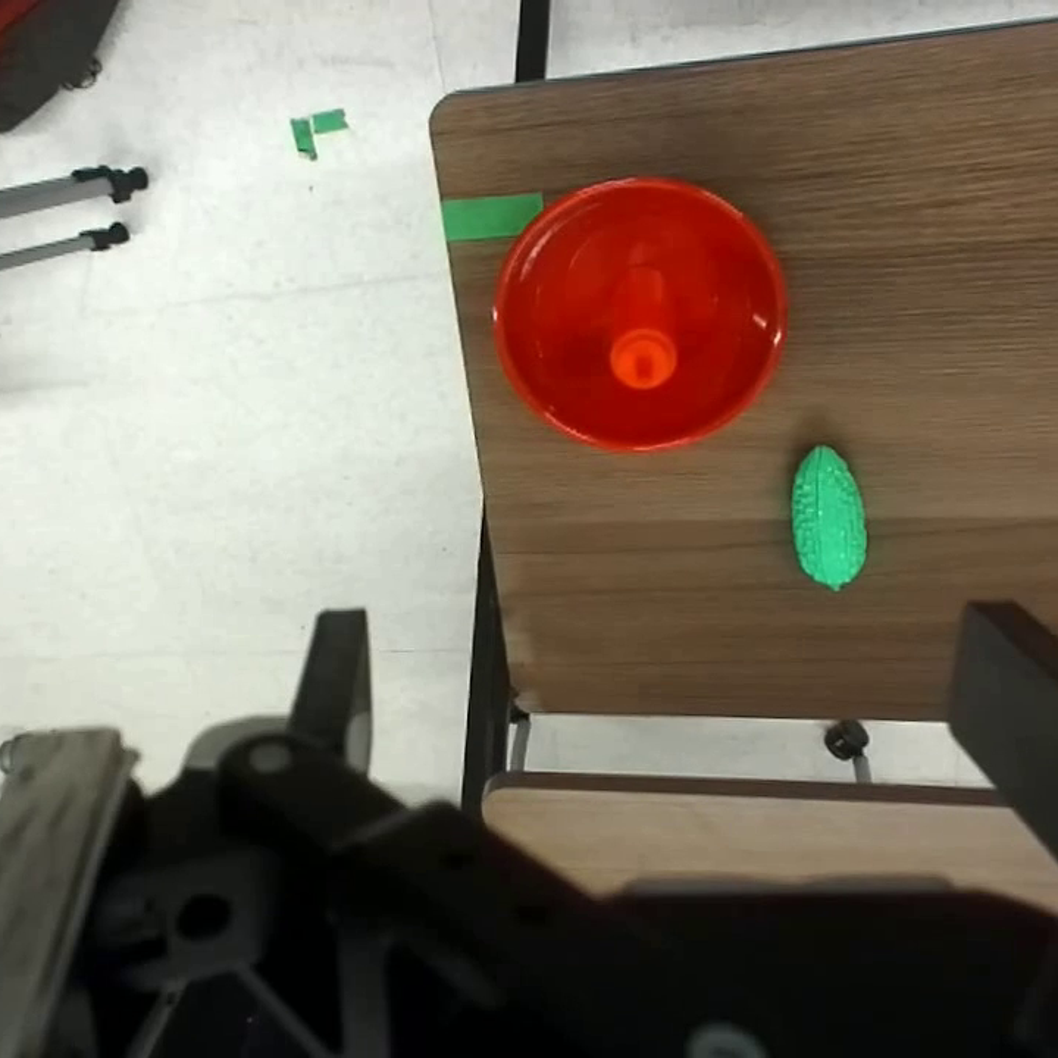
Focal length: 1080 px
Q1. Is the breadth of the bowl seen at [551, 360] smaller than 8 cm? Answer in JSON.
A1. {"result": false}

